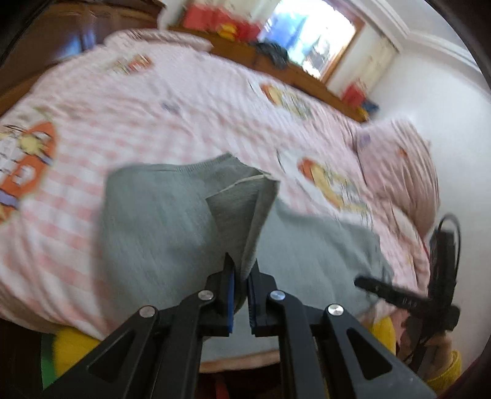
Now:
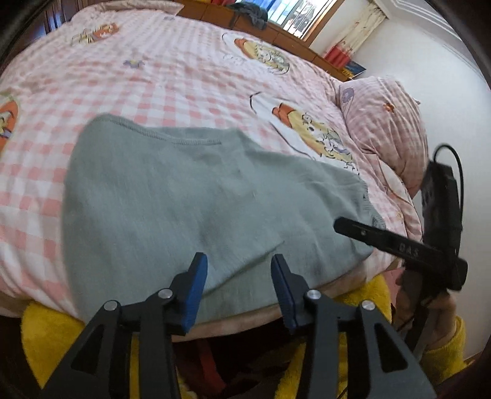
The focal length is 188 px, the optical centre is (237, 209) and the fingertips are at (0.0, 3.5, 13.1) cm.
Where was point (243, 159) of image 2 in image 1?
[277, 221]
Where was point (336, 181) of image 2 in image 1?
[352, 236]
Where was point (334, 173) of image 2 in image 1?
[351, 229]
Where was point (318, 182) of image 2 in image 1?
[337, 239]
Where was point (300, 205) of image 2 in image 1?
[320, 259]
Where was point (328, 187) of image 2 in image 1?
[345, 242]
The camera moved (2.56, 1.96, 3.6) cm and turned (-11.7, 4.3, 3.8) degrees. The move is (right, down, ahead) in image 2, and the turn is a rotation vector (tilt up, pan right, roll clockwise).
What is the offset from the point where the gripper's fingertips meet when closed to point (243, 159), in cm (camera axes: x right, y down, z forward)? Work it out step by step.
In image 1: (277, 221)
Lens distortion: small
Corrected for the turn = (277, 221) rotated by (11.7, -4.3, -3.8) degrees = (262, 180)
Disparity in y = 180 - 159 = 21 px
Pixels from centre = 180 - 209 = -29 px
Depth = (focal length · move down - pixels from centre · move ahead) / disparity = (188 · 1.96 - (-29) · 3.6) / 21 = (368.48 - (-104.4)) / 21 = 472.88 / 21 = 22.5 cm
Right of the camera = (x - centre x) · depth / focal length = (243 - 237) · 22.5 / 188 = 0.7 cm
Down from the camera = (y - centre y) · depth / focal length = (159 - 209) · 22.5 / 188 = -6.0 cm
Offset = (right, down, depth) - fingertips = (0.7, -6.0, 22.5) - (0.0, 3.5, 13.1) = (0.7, -9.5, 9.4) cm
Between the fingers? no
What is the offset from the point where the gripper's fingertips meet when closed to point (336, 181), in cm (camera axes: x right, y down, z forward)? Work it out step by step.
In image 1: (352, 236)
Lens distortion: too large to triangulate
Depth ≈ 27.9 cm
Right of the camera ≈ 16.5 cm
Down from the camera ≈ -4.7 cm
Offset = (right, down, depth) - fingertips = (16.5, -4.7, 27.9) - (0.0, 3.5, 13.1) = (16.5, -8.2, 14.8) cm
Between the fingers? no
